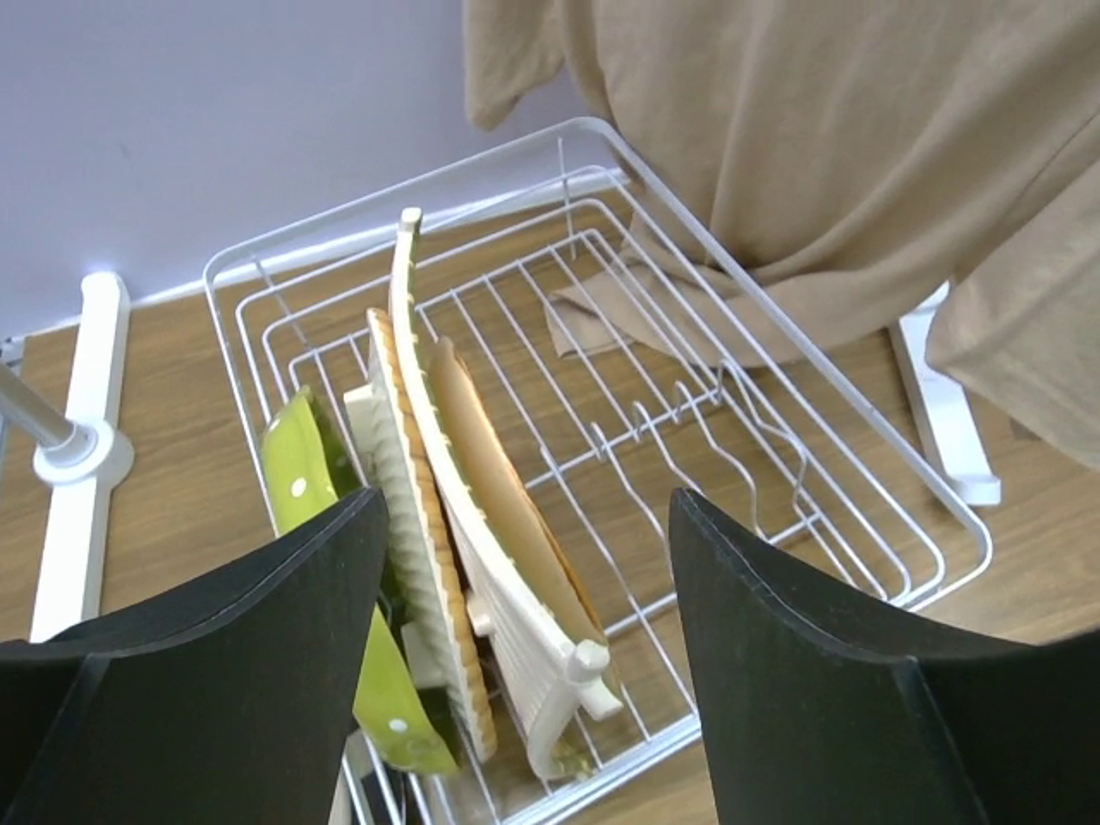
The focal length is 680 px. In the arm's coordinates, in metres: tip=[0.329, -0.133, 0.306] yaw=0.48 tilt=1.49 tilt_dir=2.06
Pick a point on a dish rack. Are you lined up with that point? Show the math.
Dish rack: at (621, 425)
Going straight down, the gripper lands at: (543, 594)
Error right in the image ≈ 0.038 m
Error up in the image ≈ 0.211 m
Image right, in the arm's axes = (cos(yaw), sin(yaw)) = (cos(0.48), sin(0.48)) = (0.887, 0.462)
Image up, in the arm's axes = (-sin(yaw), cos(yaw)) = (-0.462, 0.887)
Move = error right × image right + error up × image up = 0.038 × (0.887, 0.462) + 0.211 × (-0.462, 0.887) = (-0.064, 0.205) m
New position = tip + move = (0.329, -0.133) + (-0.064, 0.205) = (0.265, 0.072) m
Length of the move = √((-0.064)² + 0.205²) = 0.215 m
Lined up (within 0.02 m)? 0.215 ≥ 0.02, so no
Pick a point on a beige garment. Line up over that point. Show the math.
Beige garment: at (877, 153)
Going straight down, the gripper lands at: (543, 594)
Error right in the image ≈ 0.160 m
Error up in the image ≈ 0.225 m
Image right, in the arm's axes = (cos(yaw), sin(yaw)) = (cos(0.48), sin(0.48)) = (0.887, 0.462)
Image up, in the arm's axes = (-sin(yaw), cos(yaw)) = (-0.462, 0.887)
Move = error right × image right + error up × image up = 0.160 × (0.887, 0.462) + 0.225 × (-0.462, 0.887) = (0.038, 0.273) m
New position = tip + move = (0.329, -0.133) + (0.038, 0.273) = (0.367, 0.140) m
Length of the move = √(0.038² + 0.273²) = 0.276 m
Already lined up (within 0.02 m)? 0.276 ≥ 0.02, so no
